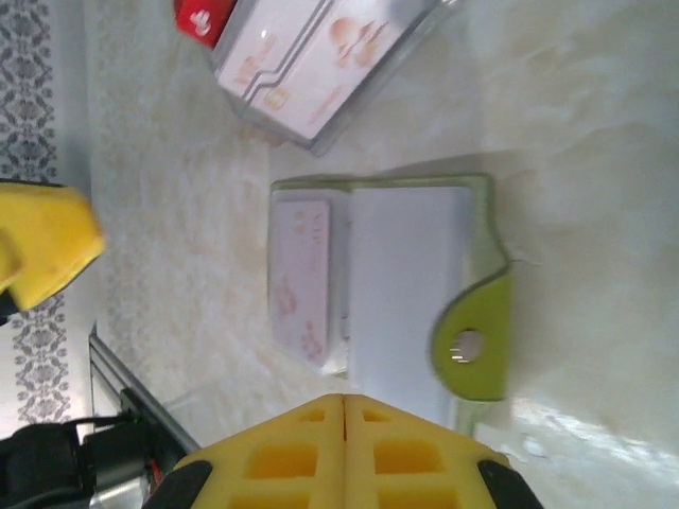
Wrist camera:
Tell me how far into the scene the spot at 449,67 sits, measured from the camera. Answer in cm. 17
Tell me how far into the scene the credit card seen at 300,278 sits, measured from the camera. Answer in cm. 23
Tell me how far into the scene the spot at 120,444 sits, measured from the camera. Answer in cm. 45
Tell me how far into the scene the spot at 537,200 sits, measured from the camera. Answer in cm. 15
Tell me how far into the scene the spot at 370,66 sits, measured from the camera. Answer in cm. 19
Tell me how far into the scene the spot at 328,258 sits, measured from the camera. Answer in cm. 21
